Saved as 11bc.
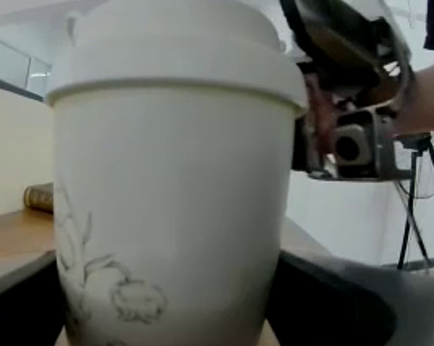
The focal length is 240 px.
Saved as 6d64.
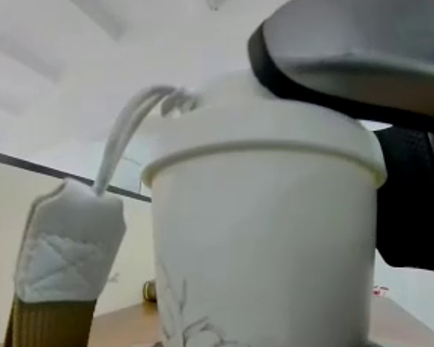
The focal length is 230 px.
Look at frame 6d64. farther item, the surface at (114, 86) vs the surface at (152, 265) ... The surface at (114, 86).
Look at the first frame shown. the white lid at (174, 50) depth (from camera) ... 2.5 inches.
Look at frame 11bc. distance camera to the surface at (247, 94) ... 2.8 inches.
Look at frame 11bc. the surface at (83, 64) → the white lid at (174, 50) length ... 1.1 inches.
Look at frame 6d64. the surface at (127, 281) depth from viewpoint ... 18.9 inches.
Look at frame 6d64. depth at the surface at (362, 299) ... 2.1 inches.
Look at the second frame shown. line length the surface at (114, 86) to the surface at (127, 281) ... 119.3 inches.
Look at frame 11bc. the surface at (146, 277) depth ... 2.9 inches.
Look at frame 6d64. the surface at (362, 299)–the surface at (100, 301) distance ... 19.7 inches.
